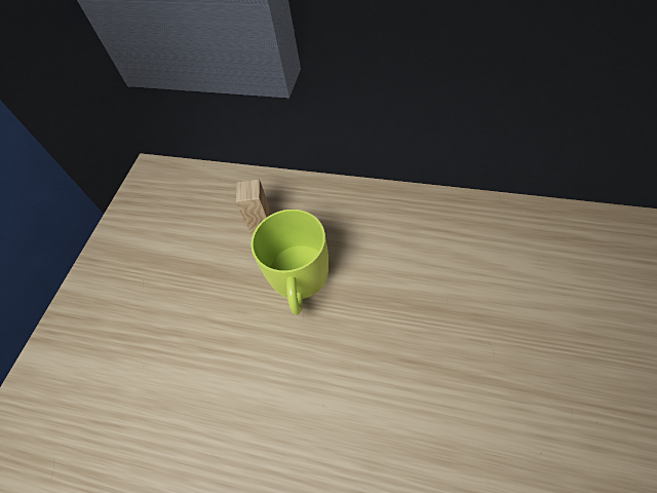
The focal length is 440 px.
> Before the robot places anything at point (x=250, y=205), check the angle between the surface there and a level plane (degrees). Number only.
90
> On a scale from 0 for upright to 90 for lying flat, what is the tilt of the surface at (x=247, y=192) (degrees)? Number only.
90
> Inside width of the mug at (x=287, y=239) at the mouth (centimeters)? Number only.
7.6
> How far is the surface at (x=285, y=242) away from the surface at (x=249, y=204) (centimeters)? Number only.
6.4
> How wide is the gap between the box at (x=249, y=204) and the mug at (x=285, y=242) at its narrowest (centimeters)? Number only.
3.2
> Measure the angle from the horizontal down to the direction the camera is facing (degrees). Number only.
57
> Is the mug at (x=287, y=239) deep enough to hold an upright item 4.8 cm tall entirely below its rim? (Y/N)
Y
